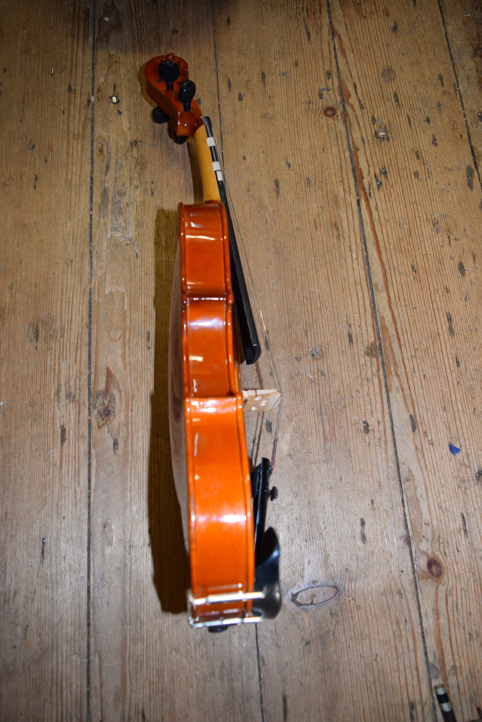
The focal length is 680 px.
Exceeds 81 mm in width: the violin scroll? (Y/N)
N
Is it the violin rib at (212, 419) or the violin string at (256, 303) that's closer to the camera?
the violin rib
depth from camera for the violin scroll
616 mm
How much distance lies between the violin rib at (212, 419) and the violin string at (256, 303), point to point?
202 mm
